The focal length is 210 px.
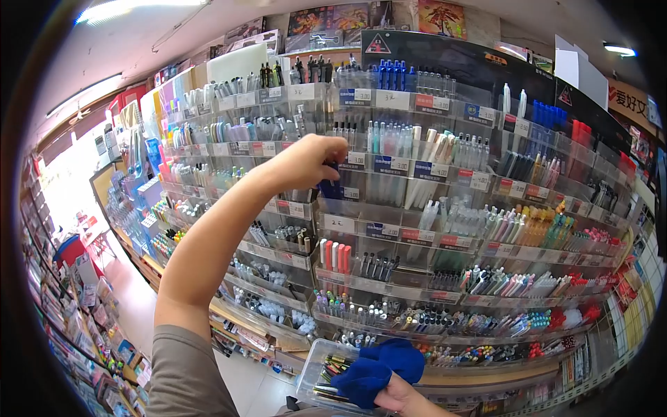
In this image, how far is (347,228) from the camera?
1.210ft

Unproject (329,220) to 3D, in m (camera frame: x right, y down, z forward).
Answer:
(-0.029, 0.021, 0.373)

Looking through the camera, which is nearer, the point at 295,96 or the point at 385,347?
the point at 295,96

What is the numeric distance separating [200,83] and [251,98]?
0.294 meters

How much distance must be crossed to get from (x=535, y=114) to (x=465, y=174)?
0.200m

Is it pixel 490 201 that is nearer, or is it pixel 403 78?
pixel 403 78

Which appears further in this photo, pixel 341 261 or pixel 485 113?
pixel 341 261

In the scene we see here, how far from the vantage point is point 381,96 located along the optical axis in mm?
309

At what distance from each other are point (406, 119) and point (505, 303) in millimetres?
406

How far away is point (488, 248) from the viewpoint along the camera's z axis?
0.308 metres

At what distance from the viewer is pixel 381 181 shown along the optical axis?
0.358 meters

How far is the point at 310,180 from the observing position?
26.9cm

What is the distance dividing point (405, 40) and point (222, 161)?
1.591 feet

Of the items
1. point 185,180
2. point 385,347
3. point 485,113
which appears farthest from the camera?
point 185,180

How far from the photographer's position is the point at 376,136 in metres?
0.318

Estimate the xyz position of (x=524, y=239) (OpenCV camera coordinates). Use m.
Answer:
(0.312, 0.053, 0.277)

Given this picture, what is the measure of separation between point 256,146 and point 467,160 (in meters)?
0.381

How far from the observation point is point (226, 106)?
1.307 ft

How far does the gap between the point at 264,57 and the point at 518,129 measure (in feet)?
1.834

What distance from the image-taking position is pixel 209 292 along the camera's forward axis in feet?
0.682

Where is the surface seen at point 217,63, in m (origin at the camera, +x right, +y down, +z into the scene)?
(-0.354, -0.401, 0.406)

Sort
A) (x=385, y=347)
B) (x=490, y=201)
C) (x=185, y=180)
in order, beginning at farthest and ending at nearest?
(x=185, y=180)
(x=385, y=347)
(x=490, y=201)

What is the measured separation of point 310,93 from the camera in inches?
13.36
